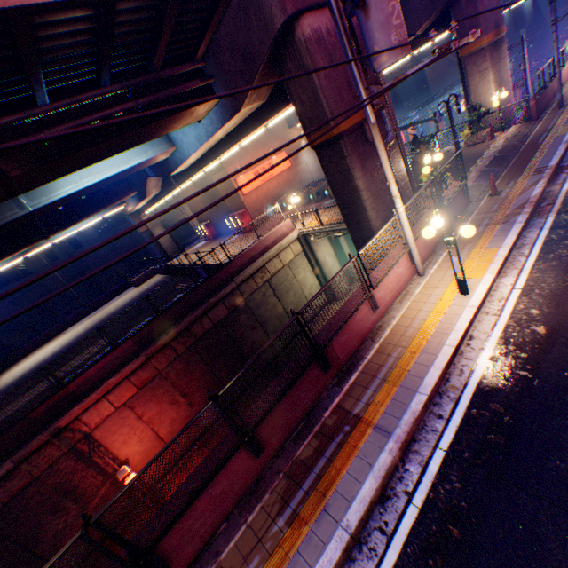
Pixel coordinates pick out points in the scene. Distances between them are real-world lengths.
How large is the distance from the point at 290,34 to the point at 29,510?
20.1 meters

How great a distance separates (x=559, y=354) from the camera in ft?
17.4

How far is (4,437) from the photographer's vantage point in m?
11.4

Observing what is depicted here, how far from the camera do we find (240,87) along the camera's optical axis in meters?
9.70

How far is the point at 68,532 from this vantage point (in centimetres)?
1269

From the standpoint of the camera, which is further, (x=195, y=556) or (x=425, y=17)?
(x=425, y=17)

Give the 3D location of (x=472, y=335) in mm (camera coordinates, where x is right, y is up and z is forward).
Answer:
(4316, -1188, 6500)

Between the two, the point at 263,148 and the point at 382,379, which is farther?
the point at 263,148

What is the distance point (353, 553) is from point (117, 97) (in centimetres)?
1255

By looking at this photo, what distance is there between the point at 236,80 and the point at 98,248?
9.76m

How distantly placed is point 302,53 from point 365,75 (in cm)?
278

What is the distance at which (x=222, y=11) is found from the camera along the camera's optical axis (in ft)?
27.5

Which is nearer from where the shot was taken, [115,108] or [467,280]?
[467,280]

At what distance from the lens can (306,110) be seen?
917cm

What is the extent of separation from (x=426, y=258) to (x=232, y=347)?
11914 millimetres

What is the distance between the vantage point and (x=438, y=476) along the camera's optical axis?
4.62 metres

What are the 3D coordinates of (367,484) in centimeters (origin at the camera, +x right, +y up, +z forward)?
(142, -339, 481)

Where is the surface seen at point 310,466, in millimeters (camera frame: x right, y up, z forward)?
(511, -3557, 5539)

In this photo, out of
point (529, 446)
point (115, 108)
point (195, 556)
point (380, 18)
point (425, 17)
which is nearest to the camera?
point (529, 446)

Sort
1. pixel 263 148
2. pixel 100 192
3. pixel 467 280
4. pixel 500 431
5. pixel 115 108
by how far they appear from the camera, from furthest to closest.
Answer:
pixel 263 148, pixel 100 192, pixel 115 108, pixel 467 280, pixel 500 431

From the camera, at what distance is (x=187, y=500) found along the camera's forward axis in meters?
4.78

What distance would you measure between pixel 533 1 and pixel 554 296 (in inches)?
4305

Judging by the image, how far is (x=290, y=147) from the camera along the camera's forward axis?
29.1m
